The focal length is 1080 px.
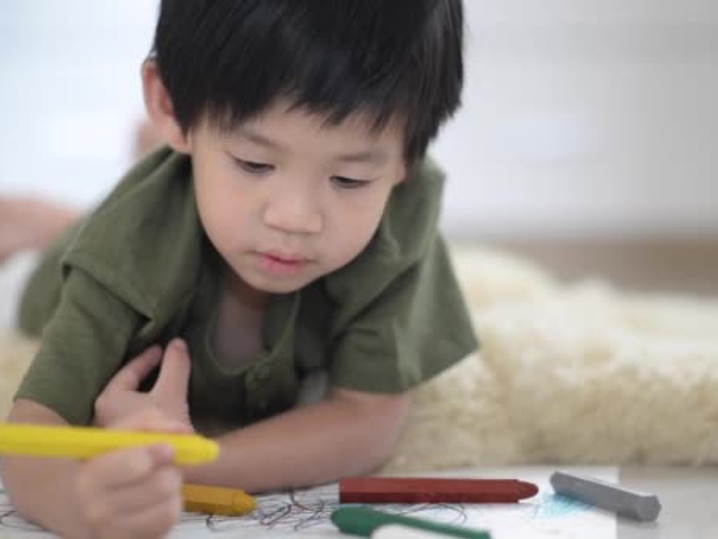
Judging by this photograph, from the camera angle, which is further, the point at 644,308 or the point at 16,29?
the point at 16,29

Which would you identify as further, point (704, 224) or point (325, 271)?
point (704, 224)

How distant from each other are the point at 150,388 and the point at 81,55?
184 cm

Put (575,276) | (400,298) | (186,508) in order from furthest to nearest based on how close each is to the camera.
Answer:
(575,276), (400,298), (186,508)

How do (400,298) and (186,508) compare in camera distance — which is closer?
(186,508)

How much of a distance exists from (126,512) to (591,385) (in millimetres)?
476

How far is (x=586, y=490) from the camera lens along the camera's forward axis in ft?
2.37

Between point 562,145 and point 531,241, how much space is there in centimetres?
23

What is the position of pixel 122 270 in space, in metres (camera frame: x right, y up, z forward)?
(-0.18, 0.00, 0.80)

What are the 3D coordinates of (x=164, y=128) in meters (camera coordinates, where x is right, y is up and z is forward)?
(-0.15, 0.11, 0.83)

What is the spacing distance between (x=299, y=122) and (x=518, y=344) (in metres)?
0.37

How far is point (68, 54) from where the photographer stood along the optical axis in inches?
99.2

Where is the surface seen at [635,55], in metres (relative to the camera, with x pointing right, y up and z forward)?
(0.62, 0.48, 2.43)

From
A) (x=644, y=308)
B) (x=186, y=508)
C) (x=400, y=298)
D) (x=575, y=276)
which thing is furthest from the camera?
(x=575, y=276)

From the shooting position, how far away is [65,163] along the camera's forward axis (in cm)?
254

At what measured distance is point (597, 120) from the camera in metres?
2.44

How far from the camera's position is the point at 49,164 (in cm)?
255

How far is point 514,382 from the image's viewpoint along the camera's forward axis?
3.12ft

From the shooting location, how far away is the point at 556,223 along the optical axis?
246 centimetres

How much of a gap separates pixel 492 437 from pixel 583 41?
171 centimetres

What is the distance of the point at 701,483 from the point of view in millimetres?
812

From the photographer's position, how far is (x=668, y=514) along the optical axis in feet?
2.31

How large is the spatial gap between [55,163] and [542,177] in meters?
1.14
